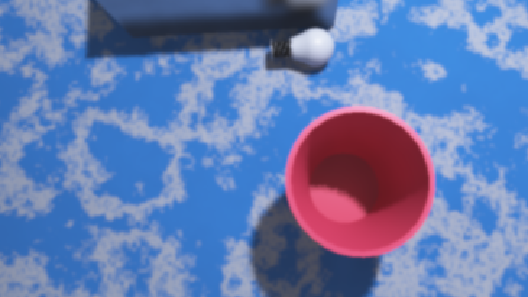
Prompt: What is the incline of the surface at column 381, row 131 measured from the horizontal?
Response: 82 degrees.

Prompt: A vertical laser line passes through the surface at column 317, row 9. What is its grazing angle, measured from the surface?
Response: 0 degrees.

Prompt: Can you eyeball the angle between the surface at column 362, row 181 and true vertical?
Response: 90 degrees.

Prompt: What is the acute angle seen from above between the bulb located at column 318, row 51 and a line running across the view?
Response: 3 degrees.

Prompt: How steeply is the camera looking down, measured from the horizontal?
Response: 81 degrees.

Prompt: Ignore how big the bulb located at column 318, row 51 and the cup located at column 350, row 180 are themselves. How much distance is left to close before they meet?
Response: 2.6 inches.

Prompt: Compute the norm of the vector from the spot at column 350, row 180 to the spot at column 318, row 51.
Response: 4.1 inches.

